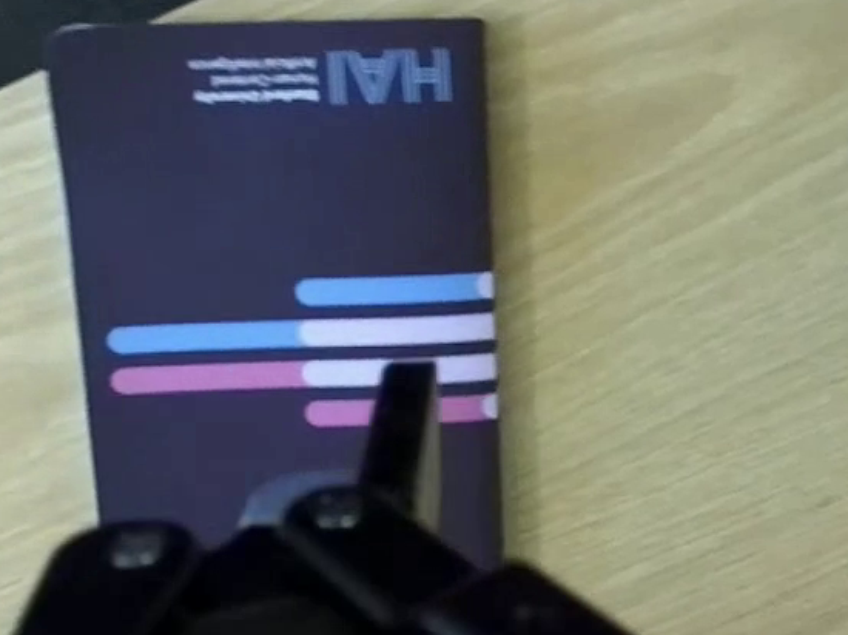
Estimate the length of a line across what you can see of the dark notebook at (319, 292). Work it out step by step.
Physical span ≈ 13.3 cm
Endpoints: (77, 302), (491, 286)
Span in the image = √((491 − 77)² + (302 − 286)²) = 414 px
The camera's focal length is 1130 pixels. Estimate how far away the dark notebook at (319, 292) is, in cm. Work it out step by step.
Depth = focal length × physical span / span in the image = 1130 × 13.3 / 414 = 36.3 cm
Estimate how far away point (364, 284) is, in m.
0.370
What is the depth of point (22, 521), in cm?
39.3
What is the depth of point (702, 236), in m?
0.386
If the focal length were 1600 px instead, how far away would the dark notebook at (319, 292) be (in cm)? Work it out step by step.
Depth = focal length × physical span / span in the image = 1600 × 13.3 / 414 = 51.4 cm
